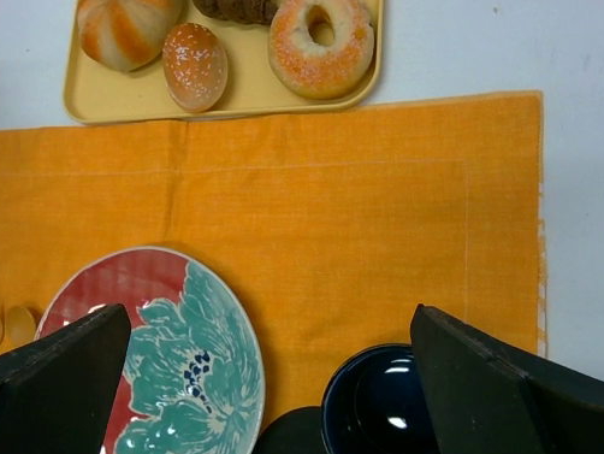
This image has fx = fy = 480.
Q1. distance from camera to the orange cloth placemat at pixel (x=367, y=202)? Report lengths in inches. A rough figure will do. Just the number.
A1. 15

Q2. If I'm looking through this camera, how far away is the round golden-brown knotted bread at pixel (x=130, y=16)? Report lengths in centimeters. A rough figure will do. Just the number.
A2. 41

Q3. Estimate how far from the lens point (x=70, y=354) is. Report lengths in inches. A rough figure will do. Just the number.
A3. 4

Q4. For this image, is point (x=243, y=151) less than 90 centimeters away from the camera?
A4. yes

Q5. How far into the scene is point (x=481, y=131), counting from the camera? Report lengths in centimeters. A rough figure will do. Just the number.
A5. 36

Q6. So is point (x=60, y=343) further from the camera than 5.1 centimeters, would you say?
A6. yes

